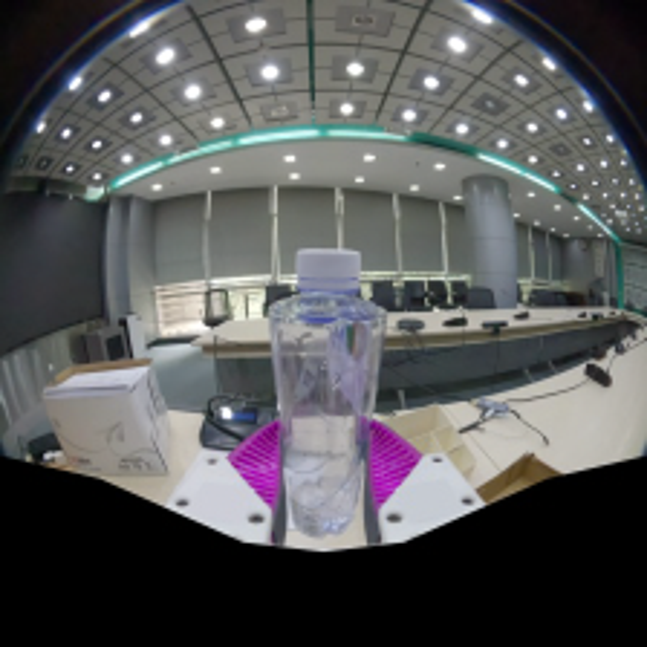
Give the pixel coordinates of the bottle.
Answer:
(324, 391)

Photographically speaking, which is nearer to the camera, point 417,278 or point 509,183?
point 509,183

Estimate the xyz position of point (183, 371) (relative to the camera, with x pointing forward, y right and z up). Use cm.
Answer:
(290.1, -186.2, -64.4)

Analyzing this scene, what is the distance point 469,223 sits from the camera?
150.63 inches

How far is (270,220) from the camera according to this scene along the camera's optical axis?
15.487 feet

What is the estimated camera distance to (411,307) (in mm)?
5223

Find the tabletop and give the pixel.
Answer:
[550,428]

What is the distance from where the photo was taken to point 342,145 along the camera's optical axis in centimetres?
291.1

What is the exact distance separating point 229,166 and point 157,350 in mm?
3391

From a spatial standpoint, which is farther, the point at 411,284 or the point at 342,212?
the point at 411,284

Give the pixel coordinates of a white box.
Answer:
(111, 420)

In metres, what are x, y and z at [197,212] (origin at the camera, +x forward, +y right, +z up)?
(4.323, -2.597, 2.243)

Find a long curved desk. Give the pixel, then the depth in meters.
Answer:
[434,342], 1.659 meters

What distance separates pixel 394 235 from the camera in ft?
17.514

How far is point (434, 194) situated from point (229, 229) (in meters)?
4.603

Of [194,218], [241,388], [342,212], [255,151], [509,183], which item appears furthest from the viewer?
[342,212]

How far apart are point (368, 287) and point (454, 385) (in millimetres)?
3556

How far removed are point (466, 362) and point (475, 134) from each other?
111.85 inches

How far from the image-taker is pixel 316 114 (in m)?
2.102

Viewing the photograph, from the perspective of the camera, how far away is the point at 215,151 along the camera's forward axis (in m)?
2.702

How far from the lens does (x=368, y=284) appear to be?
5.383 metres
